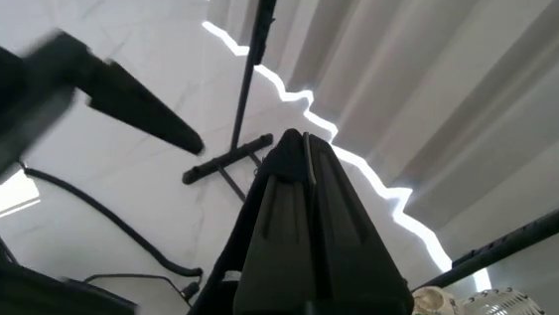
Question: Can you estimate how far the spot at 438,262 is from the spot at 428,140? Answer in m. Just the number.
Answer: 0.440

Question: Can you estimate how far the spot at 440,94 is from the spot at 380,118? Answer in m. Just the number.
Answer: 0.229

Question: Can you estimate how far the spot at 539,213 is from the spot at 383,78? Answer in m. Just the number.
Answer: 0.587

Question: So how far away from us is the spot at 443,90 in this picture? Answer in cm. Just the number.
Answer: 95.6

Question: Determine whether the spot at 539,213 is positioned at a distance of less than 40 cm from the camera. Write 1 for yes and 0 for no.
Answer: 0

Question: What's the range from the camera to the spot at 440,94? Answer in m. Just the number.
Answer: 0.964

